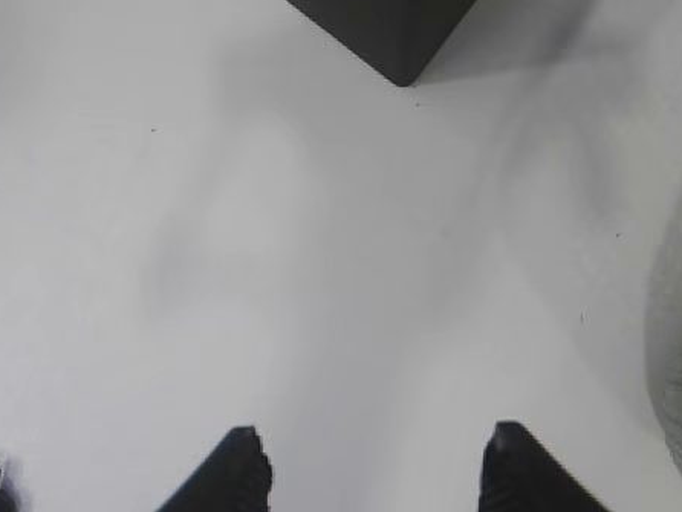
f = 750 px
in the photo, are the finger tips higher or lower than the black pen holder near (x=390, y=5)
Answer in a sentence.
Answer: In the photo, the finger tips appear lower than the black pen holder near (x=390, y=5).
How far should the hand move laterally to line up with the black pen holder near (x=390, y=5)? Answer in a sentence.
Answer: The lateral move that lines the hand up with the black pen holder is 1.0 cm right.
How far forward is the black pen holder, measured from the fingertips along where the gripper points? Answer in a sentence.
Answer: Along where the gripper points, the separation between its tips and the black pen holder is 14.1 cm.
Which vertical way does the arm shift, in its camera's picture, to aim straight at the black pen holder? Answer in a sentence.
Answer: Aiming the end effector at the black pen holder requires, in the camera image, a move up.
